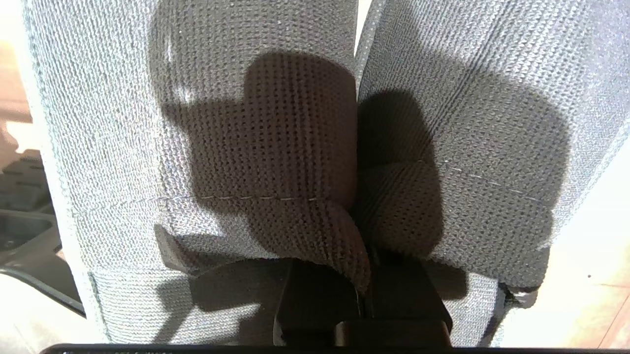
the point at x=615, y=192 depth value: 47 cm
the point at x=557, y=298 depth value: 53 cm
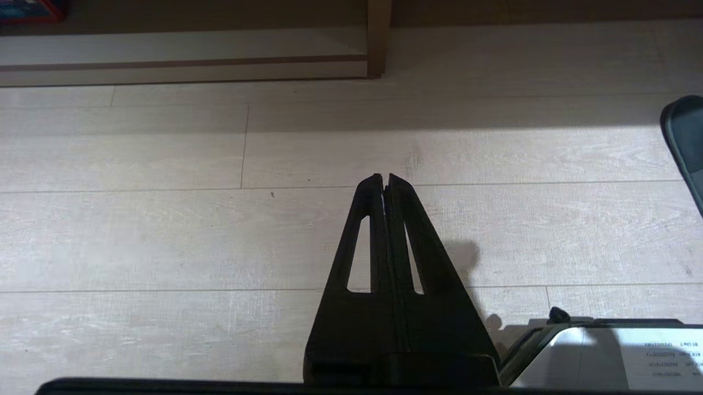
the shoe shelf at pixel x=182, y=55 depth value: 72 cm
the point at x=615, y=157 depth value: 71 cm
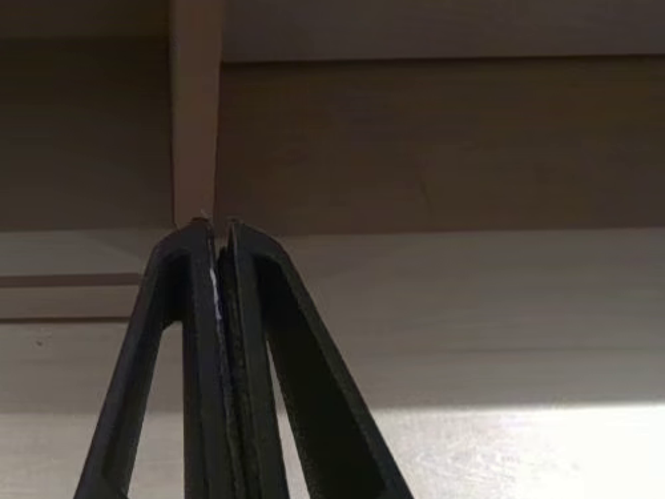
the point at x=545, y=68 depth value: 142 cm
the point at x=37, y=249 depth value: 92 cm
